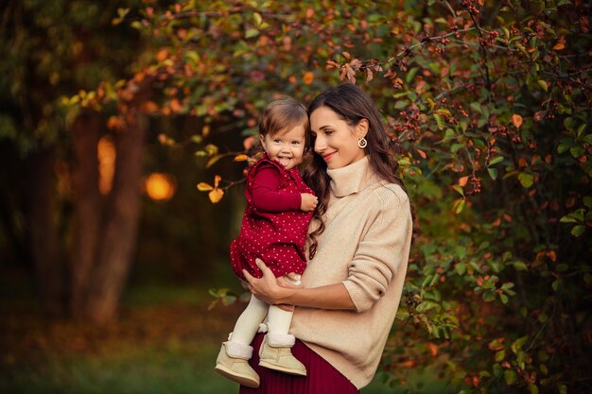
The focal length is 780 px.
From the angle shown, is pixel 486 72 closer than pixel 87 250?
Yes

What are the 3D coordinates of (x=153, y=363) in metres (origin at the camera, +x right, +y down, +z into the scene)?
(-1.58, 1.85, 8.63)

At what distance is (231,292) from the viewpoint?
3598mm

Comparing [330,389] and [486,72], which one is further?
[486,72]

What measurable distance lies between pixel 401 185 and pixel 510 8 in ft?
3.79

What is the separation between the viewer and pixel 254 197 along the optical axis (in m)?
2.59

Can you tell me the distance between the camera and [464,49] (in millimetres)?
3600

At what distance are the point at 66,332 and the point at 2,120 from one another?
2.98 metres

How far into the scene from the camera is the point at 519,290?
3811 mm

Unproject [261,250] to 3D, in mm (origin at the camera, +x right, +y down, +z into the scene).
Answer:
(-115, 179, 2580)

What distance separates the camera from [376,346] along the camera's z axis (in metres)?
2.60

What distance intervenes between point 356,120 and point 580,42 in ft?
4.48

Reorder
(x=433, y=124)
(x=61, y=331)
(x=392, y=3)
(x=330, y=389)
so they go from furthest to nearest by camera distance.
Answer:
(x=61, y=331) > (x=392, y=3) > (x=433, y=124) > (x=330, y=389)

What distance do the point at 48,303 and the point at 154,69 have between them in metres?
7.43

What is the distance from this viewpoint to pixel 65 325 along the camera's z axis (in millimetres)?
10227

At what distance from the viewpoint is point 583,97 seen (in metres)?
3.31

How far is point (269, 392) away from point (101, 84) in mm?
2328

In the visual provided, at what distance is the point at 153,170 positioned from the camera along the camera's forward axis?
514 inches

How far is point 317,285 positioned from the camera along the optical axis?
256cm

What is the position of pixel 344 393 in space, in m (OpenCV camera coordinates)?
(0.16, 0.65, 2.55)

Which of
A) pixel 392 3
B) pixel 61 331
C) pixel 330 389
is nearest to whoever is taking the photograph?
pixel 330 389

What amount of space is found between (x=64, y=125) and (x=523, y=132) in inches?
256

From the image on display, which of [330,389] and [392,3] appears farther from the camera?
[392,3]
